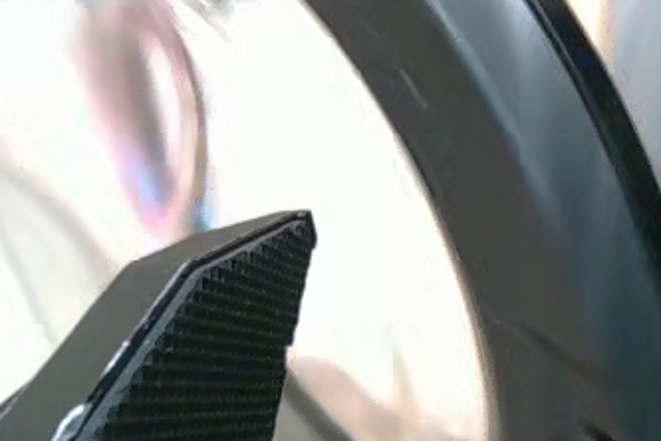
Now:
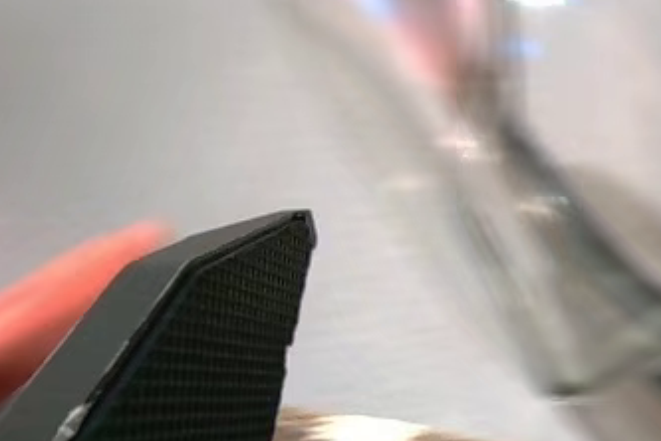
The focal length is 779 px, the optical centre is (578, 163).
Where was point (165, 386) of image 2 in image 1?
on the gripper
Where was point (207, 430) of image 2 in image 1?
on the gripper
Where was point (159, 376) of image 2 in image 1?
on the gripper
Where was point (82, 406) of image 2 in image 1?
on the gripper
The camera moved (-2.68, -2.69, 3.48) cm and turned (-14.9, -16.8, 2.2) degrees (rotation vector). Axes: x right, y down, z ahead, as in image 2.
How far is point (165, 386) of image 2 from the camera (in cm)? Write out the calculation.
In image 1: it moves with the camera, so can't triangulate
Estimated depth ≈ 7.1 cm
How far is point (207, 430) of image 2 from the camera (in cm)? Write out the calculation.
In image 1: it moves with the camera, so can't triangulate
Estimated depth ≈ 7.8 cm
